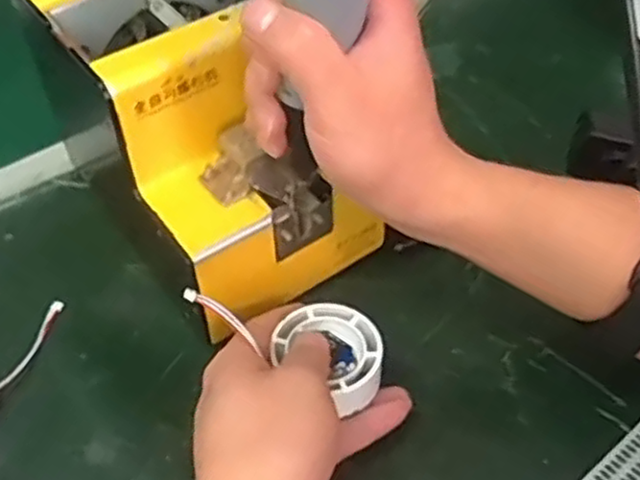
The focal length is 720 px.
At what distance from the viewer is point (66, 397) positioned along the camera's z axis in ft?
1.22

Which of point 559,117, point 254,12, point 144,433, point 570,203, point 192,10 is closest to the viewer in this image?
point 254,12

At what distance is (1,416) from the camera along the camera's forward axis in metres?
0.37

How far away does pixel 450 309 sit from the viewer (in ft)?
1.33

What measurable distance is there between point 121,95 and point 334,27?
10.6 cm

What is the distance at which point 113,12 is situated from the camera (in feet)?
1.30

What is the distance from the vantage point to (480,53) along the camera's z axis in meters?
0.58

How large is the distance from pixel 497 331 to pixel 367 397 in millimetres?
90

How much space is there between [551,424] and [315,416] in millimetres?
147

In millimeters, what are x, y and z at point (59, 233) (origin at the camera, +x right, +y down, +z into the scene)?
(-165, -4, 453)

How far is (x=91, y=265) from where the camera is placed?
17.22 inches

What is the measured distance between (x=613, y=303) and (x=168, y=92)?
22.1 cm

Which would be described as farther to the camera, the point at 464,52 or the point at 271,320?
the point at 464,52

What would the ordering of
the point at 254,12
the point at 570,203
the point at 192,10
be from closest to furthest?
1. the point at 254,12
2. the point at 570,203
3. the point at 192,10

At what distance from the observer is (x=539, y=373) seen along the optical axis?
15.03 inches

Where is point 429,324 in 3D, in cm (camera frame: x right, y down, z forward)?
(6.0, 4.7, 40.1)

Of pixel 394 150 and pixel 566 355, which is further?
pixel 566 355

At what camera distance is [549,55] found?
1.869 ft

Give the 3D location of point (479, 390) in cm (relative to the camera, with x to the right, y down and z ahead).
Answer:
(8.3, 7.8, 37.7)

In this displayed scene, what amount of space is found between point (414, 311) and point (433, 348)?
0.079ft

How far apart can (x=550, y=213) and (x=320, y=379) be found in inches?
4.67

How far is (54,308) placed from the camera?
0.41 meters
